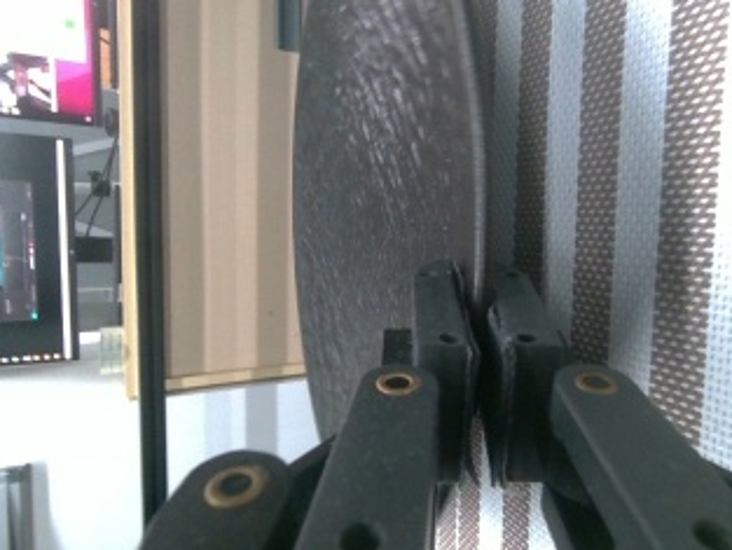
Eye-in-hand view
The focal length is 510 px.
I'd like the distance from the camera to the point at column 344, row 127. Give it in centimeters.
21.1 centimeters
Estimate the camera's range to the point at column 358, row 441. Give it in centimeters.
6.1 centimeters
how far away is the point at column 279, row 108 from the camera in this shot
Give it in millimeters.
1222 millimeters
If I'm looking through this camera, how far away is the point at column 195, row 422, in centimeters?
117.5 centimeters
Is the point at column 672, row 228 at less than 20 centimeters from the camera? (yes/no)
yes
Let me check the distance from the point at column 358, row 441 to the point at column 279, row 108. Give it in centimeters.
124.9 centimeters
